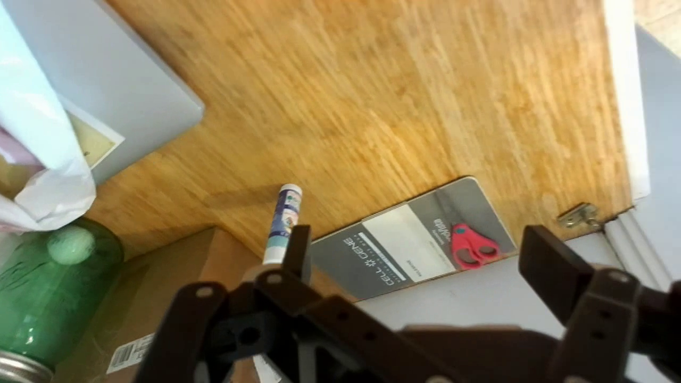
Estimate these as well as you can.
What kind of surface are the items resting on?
They are on a light brown wood-grain surface.
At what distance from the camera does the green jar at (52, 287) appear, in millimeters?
385 millimetres.
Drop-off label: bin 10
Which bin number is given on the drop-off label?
Bin 10
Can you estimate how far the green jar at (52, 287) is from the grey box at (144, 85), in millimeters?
235 millimetres.
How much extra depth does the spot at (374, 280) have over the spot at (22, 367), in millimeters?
145 millimetres.
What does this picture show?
A black gripper is held over a wooden surface with various household and craft items on and around it.
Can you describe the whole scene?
A wood-grain surface holds a small pair of red-handled scissors lying on a flat grey and white item printed with the words CELL and GENIE, and a slim tube with a colourful label is nearby. On the left are a green see-through jar, a brown cardboard box and some pale plastic wrapping. Dark gripper parts fill the bottom edge of the view.
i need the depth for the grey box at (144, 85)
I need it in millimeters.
304 millimetres.
